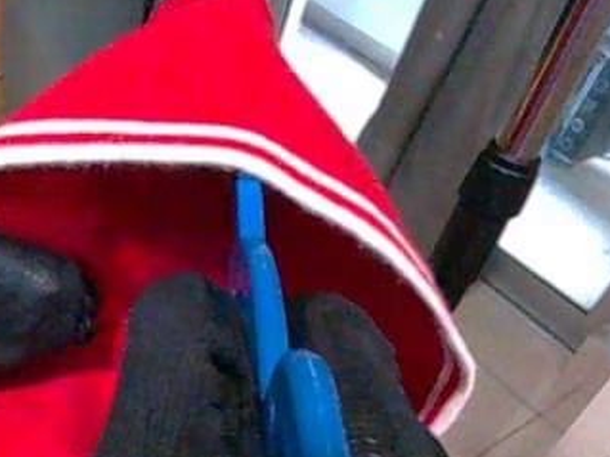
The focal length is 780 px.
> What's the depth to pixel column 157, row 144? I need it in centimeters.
The distance between the lens and pixel column 157, row 144 is 10.3 centimeters.
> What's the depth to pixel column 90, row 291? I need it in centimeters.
The distance between the lens and pixel column 90, row 291 is 12.9 centimeters.
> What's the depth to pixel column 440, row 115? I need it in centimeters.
The distance between the lens and pixel column 440, row 115 is 122.8 centimeters.
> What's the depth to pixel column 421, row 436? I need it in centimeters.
The distance between the lens and pixel column 421, row 436 is 7.4 centimeters.
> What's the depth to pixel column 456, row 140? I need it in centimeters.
The distance between the lens and pixel column 456, row 140 is 120.8 centimeters.
